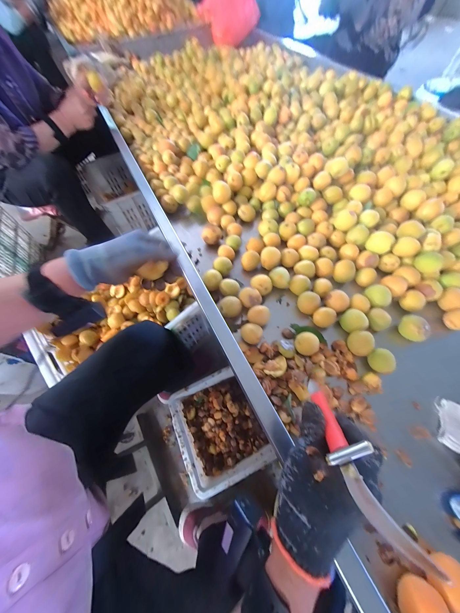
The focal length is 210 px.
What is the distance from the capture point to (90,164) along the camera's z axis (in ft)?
3.580

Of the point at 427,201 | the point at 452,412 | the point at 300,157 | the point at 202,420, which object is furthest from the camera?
the point at 202,420

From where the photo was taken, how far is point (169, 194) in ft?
1.921

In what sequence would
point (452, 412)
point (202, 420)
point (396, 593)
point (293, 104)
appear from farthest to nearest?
point (293, 104) → point (202, 420) → point (452, 412) → point (396, 593)

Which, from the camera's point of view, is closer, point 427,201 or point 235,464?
point 427,201

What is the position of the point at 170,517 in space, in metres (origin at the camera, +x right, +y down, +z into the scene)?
(-0.176, 0.619, 0.605)

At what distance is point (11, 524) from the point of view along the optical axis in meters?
0.181

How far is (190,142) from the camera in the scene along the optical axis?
705 mm

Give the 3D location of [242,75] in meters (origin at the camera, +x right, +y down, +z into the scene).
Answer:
(0.051, -0.908, 0.811)

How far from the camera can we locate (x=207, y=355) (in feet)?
2.598

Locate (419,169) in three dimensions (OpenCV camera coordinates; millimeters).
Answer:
(562, -407, 612)

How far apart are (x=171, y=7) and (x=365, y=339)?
2.299m

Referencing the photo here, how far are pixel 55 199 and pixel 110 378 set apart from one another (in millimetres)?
761

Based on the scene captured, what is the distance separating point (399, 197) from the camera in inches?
20.74

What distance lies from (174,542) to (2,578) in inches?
23.34

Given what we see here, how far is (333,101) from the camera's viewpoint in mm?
739

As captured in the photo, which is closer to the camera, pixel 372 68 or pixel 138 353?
pixel 138 353

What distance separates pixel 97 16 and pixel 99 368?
2.692 meters

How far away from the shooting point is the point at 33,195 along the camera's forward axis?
2.541 feet

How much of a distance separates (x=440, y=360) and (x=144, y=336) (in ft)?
2.164

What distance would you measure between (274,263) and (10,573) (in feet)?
1.682

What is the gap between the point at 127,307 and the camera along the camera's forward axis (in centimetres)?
64.6

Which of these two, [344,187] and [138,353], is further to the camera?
[344,187]
